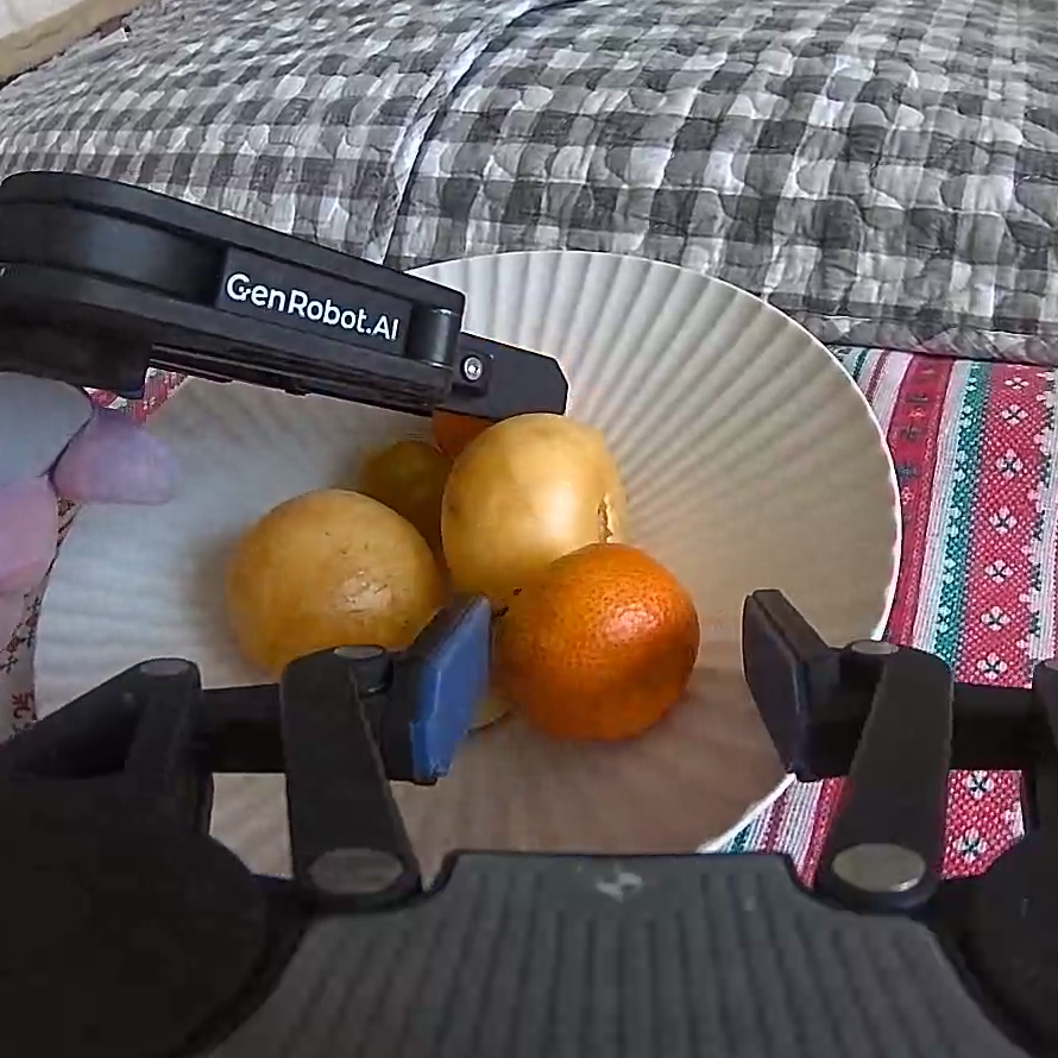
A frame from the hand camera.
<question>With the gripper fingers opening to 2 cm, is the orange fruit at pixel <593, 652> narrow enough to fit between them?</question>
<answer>no</answer>
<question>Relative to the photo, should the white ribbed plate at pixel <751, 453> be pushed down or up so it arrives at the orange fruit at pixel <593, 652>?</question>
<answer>down</answer>
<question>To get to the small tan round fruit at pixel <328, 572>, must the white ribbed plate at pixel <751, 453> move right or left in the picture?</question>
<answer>left</answer>
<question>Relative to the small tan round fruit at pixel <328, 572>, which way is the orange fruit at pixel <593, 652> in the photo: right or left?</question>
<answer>right</answer>
